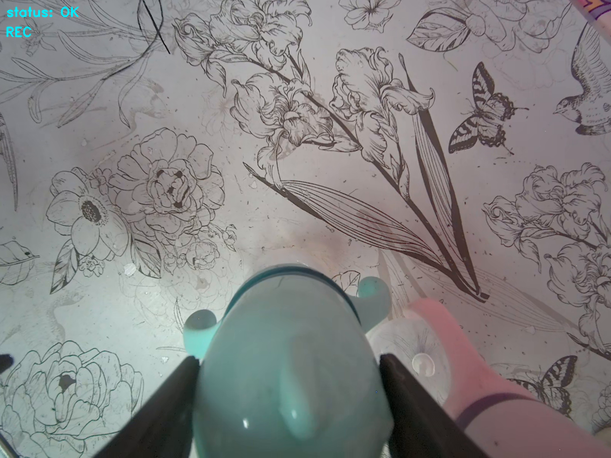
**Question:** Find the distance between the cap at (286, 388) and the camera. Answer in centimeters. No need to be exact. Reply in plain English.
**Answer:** The distance between the lens and the cap at (286, 388) is 6 cm.

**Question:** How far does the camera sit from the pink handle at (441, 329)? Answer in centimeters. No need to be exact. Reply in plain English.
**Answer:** The pink handle at (441, 329) sits 16 cm from the camera.

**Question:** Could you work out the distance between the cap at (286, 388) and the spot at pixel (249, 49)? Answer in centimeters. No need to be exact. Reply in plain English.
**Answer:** The segment joining the cap at (286, 388) and the spot at pixel (249, 49) has a length of 29 cm.

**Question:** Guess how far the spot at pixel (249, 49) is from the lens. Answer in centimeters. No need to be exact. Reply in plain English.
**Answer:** The distance between the lens and the spot at pixel (249, 49) is 26 cm.

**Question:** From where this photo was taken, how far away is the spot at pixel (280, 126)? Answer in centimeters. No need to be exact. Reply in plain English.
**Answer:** The camera is separated from the spot at pixel (280, 126) by 26 cm.

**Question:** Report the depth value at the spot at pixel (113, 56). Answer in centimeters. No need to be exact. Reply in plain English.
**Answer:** The depth of the spot at pixel (113, 56) is 25 cm.

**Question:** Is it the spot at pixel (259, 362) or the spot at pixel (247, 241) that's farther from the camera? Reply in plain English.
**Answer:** Seen from the camera, of the spot at pixel (259, 362) and the spot at pixel (247, 241) the further one is the spot at pixel (247, 241).

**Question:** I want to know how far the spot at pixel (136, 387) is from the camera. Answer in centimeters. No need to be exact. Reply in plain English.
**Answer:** The range from the camera to the spot at pixel (136, 387) is 24 cm.

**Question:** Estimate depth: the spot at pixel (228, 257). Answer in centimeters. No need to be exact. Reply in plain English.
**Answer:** The picture puts the spot at pixel (228, 257) at a depth of 25 cm.

